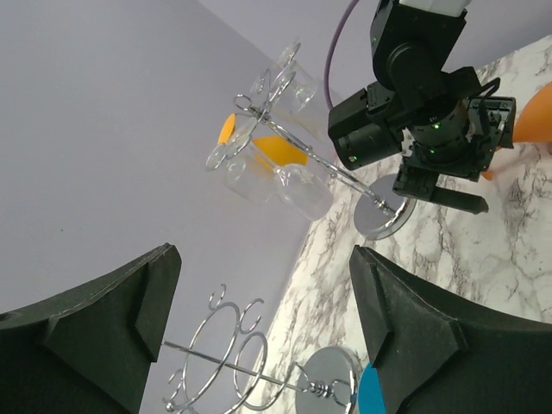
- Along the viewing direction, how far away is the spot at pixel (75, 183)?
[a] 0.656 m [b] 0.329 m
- a
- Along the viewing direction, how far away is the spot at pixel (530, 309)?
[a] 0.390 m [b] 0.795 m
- a
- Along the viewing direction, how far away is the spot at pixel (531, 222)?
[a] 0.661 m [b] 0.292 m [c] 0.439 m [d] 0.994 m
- c
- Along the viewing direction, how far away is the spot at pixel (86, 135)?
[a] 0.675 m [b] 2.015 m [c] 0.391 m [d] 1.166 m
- a
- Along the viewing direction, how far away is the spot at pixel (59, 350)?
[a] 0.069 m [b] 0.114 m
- a
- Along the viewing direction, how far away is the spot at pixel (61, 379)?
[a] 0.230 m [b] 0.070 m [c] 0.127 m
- b
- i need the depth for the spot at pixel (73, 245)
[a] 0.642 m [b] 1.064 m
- a
